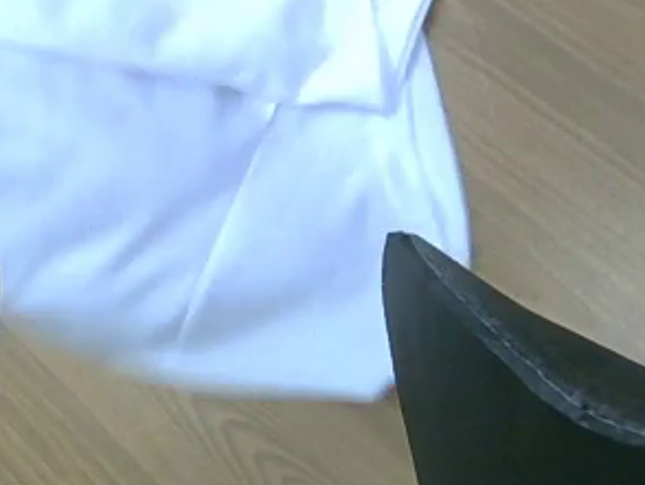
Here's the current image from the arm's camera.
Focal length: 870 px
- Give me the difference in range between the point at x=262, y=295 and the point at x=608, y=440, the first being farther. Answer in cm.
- Something like 32.4 centimeters.
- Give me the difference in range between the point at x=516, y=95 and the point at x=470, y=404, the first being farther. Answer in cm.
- Something like 26.9 centimeters.
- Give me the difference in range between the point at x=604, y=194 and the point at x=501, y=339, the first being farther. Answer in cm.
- Something like 26.6 centimeters.
